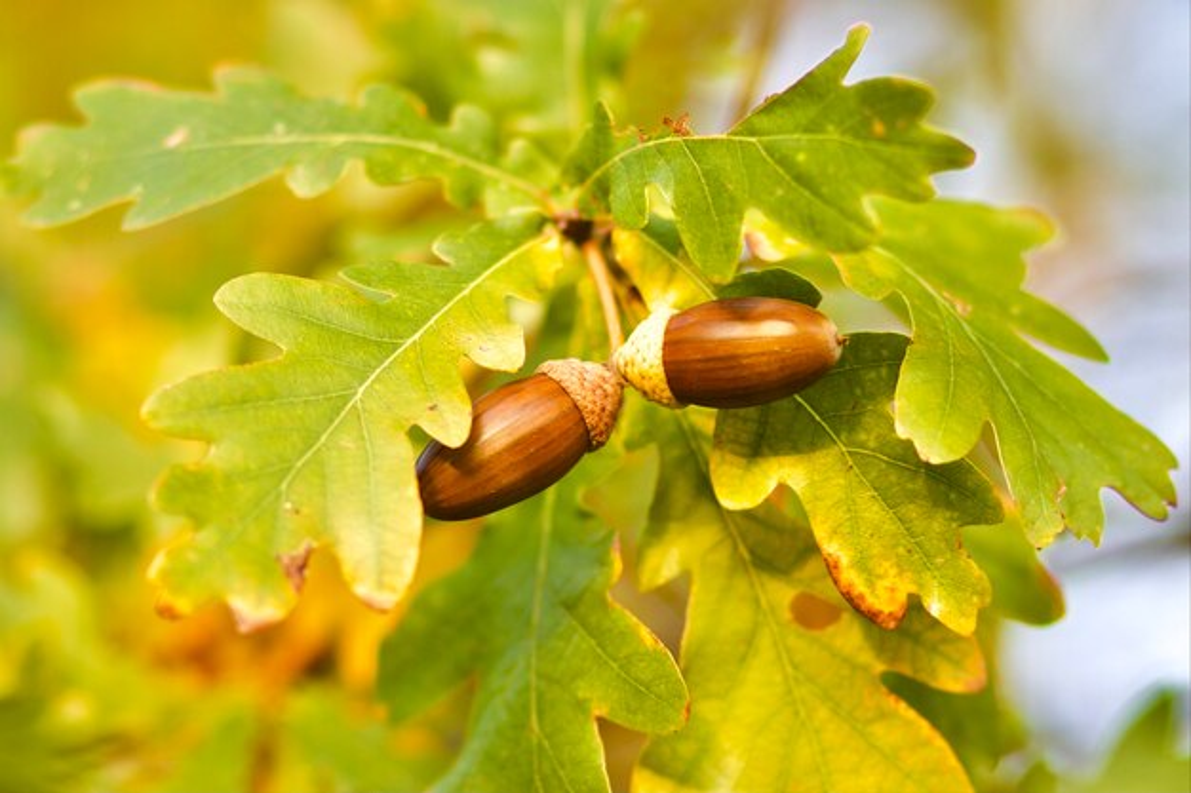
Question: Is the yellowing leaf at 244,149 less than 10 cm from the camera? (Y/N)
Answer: N.

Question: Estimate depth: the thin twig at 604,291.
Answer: In camera coordinates, the thin twig at 604,291 has a depth of 28.3 cm.

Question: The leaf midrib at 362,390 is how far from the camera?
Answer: Judging by eye, the leaf midrib at 362,390 is 25.0 cm from the camera.

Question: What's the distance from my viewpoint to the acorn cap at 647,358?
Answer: Judging by eye, the acorn cap at 647,358 is 25.9 cm from the camera.

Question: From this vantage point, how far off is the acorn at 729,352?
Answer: In this image, the depth of the acorn at 729,352 is roughly 24.9 cm.

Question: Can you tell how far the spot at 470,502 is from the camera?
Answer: In this image, the depth of the spot at 470,502 is roughly 25.0 cm.

